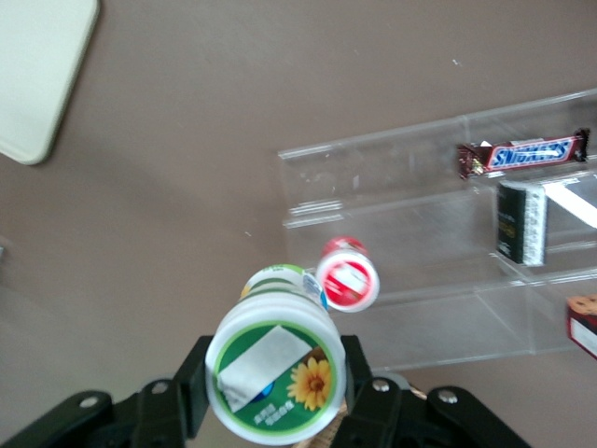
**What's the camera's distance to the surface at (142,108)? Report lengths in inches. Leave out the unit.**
19.2

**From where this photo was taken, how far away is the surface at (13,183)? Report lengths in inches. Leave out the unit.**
20.6

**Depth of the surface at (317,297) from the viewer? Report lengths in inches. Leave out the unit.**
7.5

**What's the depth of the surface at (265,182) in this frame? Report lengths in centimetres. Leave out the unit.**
49.1

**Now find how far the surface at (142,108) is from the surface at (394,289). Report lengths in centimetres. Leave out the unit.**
40.9

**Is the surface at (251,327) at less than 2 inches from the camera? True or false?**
false

